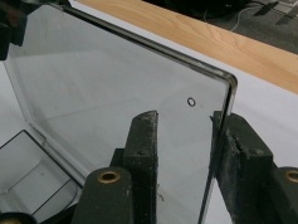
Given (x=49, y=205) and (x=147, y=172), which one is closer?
(x=147, y=172)

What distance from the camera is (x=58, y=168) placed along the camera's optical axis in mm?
265

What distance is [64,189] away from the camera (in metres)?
0.249

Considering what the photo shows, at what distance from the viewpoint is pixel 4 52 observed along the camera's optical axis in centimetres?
17.1

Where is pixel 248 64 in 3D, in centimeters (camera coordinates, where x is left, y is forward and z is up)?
(-12.4, 33.6, 5.9)

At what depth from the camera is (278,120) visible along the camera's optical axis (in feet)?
0.831

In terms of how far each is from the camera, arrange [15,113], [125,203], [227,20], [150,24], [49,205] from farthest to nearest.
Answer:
[227,20] > [150,24] > [15,113] > [49,205] > [125,203]

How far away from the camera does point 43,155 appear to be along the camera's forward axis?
0.273 meters

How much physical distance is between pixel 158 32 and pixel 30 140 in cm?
25.2

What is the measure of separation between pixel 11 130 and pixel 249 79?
0.885ft

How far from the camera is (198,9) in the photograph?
1.461 meters

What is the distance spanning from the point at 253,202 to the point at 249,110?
0.205m

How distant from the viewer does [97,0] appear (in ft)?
1.688

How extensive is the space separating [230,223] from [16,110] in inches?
10.64

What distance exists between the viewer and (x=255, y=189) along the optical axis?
0.248 feet

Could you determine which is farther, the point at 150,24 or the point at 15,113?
the point at 150,24

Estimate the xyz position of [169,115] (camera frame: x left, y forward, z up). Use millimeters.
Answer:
(-7, 97, -1)

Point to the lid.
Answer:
(106,77)
